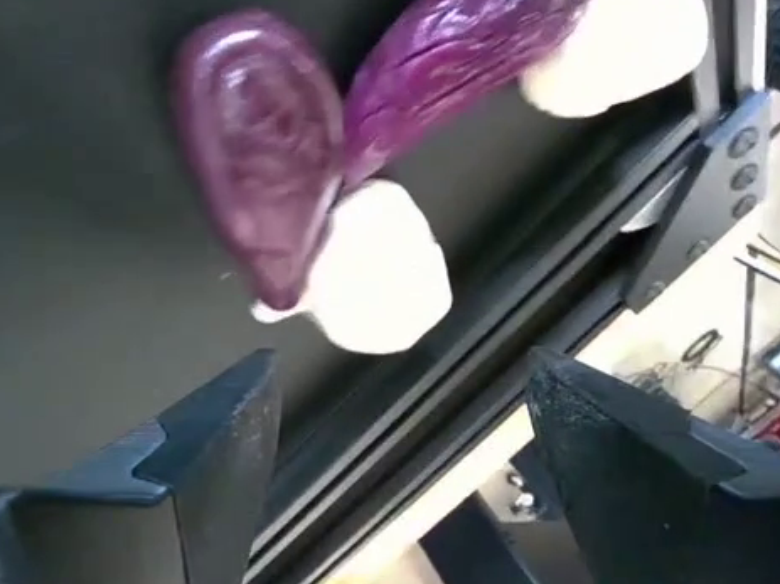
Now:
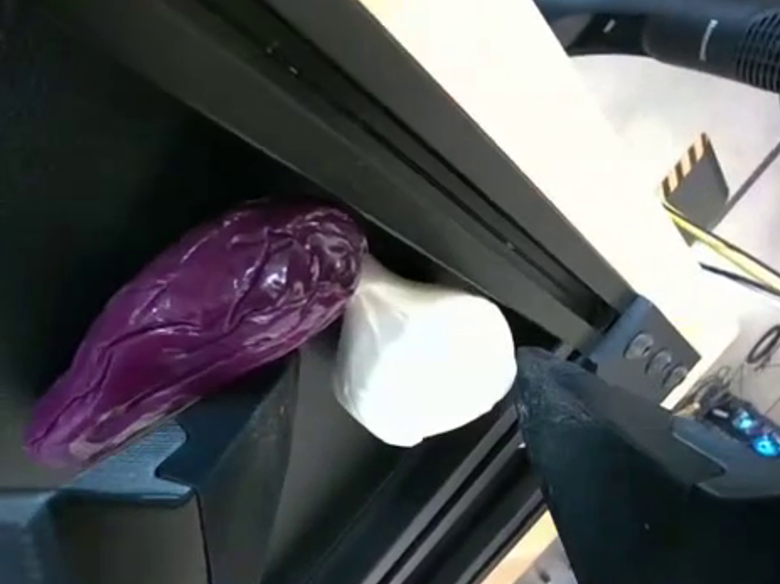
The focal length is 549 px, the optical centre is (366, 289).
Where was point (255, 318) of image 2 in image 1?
moved
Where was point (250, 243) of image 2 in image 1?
out of view
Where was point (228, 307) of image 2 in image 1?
moved
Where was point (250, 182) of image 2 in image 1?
out of view
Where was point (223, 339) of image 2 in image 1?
moved
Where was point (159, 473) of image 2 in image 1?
on the gripper
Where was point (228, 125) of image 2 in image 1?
out of view
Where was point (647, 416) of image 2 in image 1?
on the gripper
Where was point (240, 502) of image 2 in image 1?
on the gripper
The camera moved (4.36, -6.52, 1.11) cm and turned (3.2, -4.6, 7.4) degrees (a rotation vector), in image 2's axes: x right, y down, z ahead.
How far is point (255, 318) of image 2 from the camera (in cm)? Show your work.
Same point in image 1: it moved, so can't triangulate
Depth: about 8.0 cm
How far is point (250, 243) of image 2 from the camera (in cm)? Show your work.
Same point in image 1: out of view, so can't triangulate
Depth: about 7.9 cm
